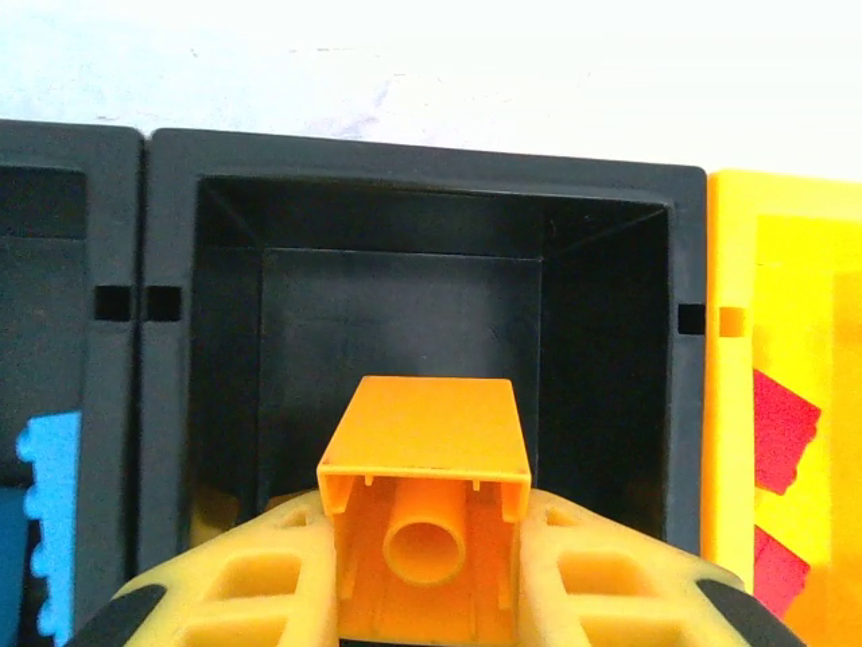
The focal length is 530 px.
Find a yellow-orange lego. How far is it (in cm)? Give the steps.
Location: (423, 471)
Edges: (324, 507), (524, 512)
Span in the image = √((524 - 324)² + (512 - 507)²) = 200 px
Physical span ≈ 2.8 cm
Depth = focal length · physical span / span in the image = 530 · 2.8 / 200 = 7.4 cm
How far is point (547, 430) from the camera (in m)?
0.18
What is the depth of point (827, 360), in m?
0.20
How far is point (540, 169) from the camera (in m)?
0.11
